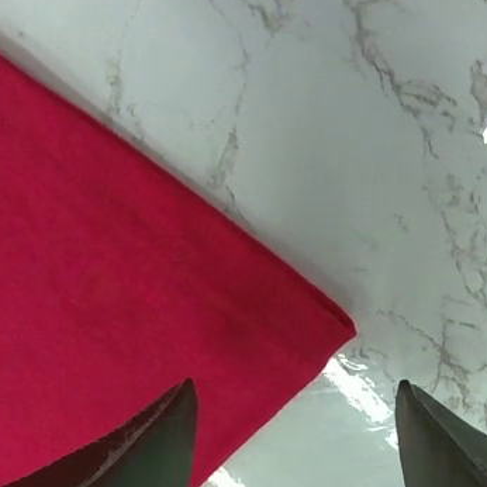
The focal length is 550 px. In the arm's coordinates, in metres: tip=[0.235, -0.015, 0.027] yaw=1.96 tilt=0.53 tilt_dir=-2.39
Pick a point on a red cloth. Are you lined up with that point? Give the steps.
Red cloth: at (45, 280)
Spot straight below the gripper: (305, 372)
Offset right in the image ≈ -0.081 m
Offset up in the image ≈ 0.024 m
Image right, in the arm's axes = (cos(yaw), sin(yaw)) = (cos(1.96), sin(1.96)) = (-0.379, 0.925)
Image up, in the arm's axes = (-sin(yaw), cos(yaw)) = (-0.925, -0.379)
Move = offset right × image right + offset up × image up = -0.081 × (-0.379, 0.925) + 0.024 × (-0.925, -0.379) = (0.008, -0.084) m
New position = tip + move = (0.235, -0.015) + (0.008, -0.084) = (0.243, -0.099) m
Distance to move = √(0.008² + (-0.084)²) = 0.084 m
Lined up (within 0.02 m)? 0.084 ≥ 0.02, so no
